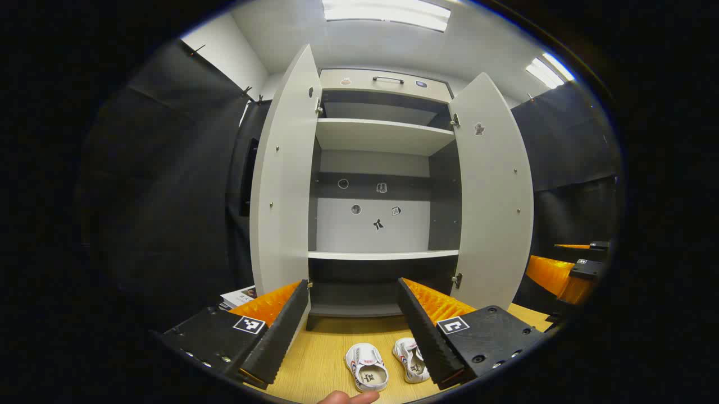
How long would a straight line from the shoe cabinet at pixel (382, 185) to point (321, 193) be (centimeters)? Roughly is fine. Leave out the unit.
25
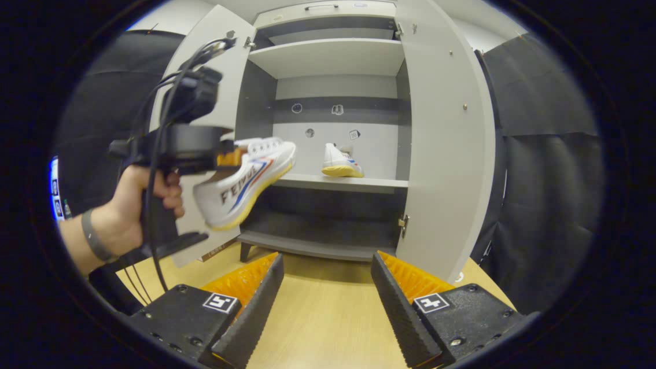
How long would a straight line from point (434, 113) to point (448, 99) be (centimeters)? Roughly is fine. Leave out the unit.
6
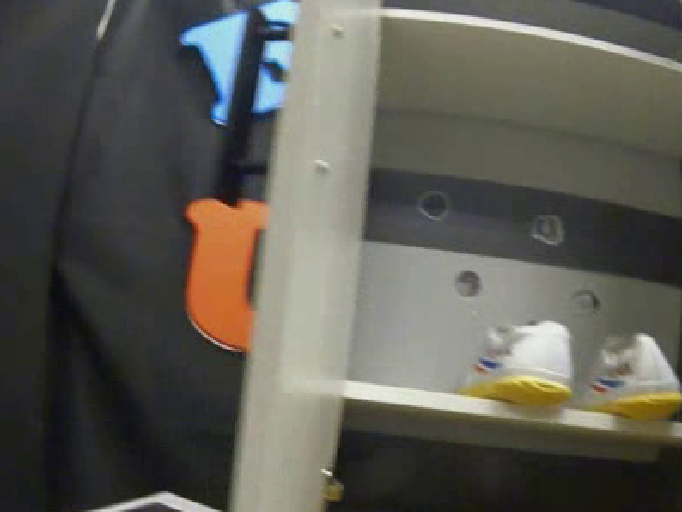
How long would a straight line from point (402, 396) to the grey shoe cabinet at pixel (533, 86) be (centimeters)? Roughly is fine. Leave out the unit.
46
